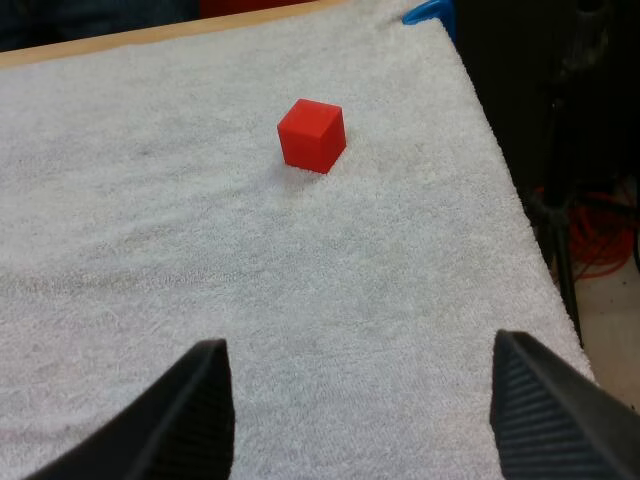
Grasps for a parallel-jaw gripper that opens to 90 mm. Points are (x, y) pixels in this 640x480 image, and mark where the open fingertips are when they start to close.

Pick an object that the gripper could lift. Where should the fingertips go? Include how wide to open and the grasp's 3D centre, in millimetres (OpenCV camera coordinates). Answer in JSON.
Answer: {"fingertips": [[260, 146], [351, 170]], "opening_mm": 86, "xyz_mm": [-19, -75, 497]}

